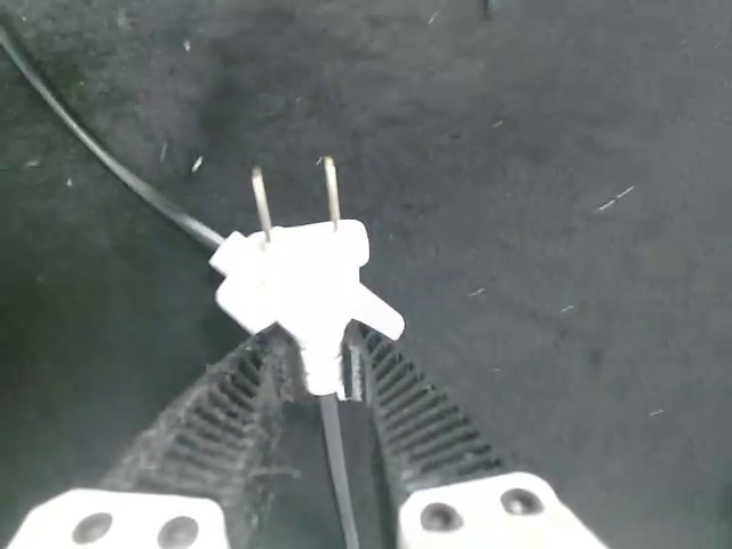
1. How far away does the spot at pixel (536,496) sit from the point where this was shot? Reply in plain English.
Approximately 77 millimetres.
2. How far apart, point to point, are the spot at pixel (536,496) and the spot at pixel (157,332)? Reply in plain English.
Estimated: 118 millimetres.
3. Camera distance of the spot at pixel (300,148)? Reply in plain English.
Depth: 170 millimetres.
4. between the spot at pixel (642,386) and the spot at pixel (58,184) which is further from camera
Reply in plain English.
The spot at pixel (642,386) is further away.
